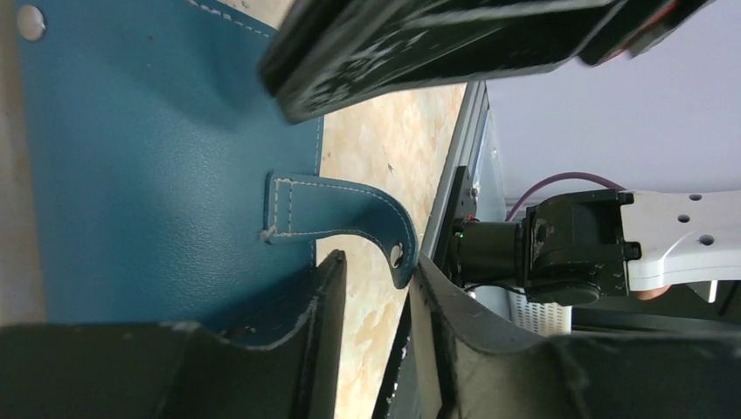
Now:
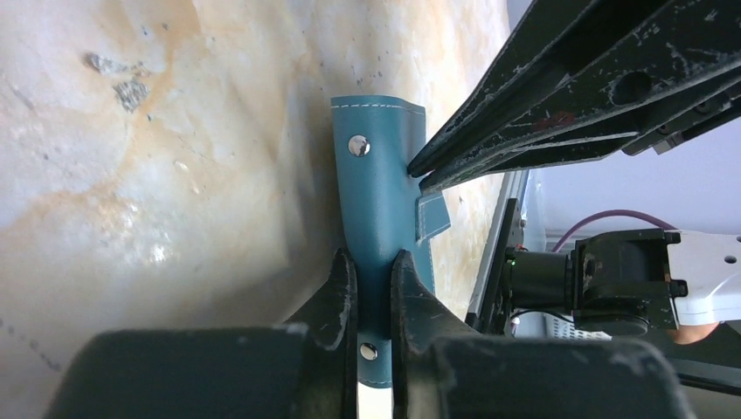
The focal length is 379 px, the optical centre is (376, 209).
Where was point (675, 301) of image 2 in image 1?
[628, 265]
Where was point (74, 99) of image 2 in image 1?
out of view
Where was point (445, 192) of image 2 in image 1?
[362, 158]
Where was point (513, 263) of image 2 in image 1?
[461, 235]
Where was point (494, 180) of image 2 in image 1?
[437, 145]
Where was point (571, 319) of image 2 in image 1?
[522, 290]
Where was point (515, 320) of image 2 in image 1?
[470, 295]
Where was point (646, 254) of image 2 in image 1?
[599, 216]
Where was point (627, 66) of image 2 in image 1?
out of view
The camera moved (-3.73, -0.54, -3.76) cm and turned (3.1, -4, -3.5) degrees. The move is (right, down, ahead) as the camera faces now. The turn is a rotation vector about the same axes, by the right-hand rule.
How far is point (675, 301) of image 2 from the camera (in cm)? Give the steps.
Same point in image 1: (628, 265)
Lens distortion: small
Corrected for the turn = (628, 265) rotated by (-3.1, 4, 3.5) degrees = (666, 307)
Disparity in x = 666 - 675 = -9 px, too small to triangulate
Depth by eye ≈ 28.9 cm
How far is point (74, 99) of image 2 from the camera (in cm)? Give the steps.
Same point in image 1: out of view, so can't triangulate
Depth by eye ≈ 7.7 cm
